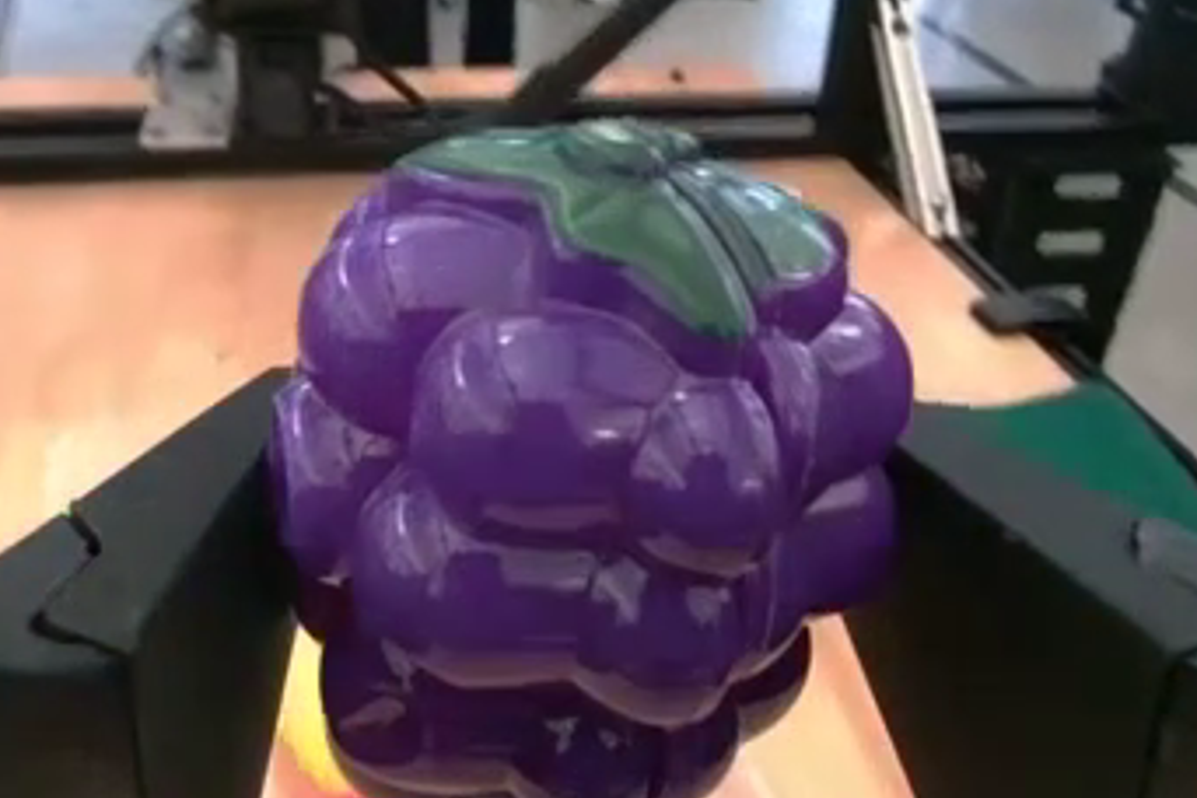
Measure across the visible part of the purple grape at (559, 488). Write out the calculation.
Actual size: about 4.6 cm
Edges: (274, 488), (887, 488)
Apparent size = 887 - 274 = 613 px
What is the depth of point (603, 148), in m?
0.092
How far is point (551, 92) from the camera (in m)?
0.674
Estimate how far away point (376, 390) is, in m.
0.081
